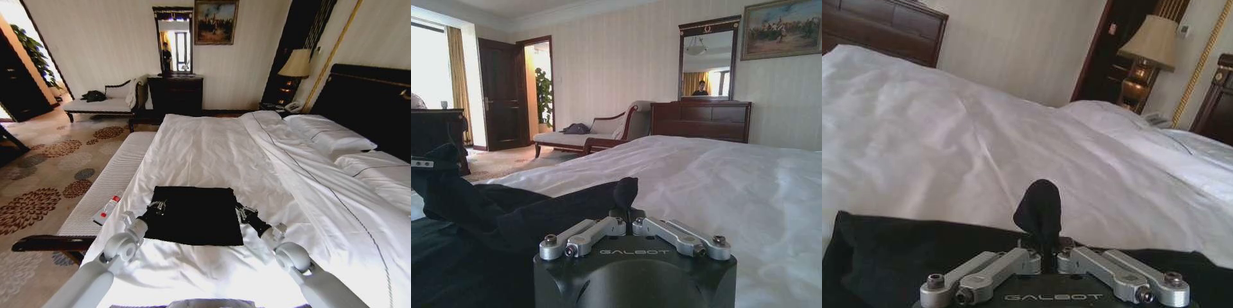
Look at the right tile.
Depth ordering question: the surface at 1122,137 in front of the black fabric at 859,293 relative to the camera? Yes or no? No.
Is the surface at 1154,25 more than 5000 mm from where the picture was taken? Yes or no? No.
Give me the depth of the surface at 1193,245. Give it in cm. 65.1 cm.
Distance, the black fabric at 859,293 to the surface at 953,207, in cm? It's about 19.2 cm.
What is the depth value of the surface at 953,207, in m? 0.460 m from the camera.
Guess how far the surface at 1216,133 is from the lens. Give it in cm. Depth: 224.4 cm.
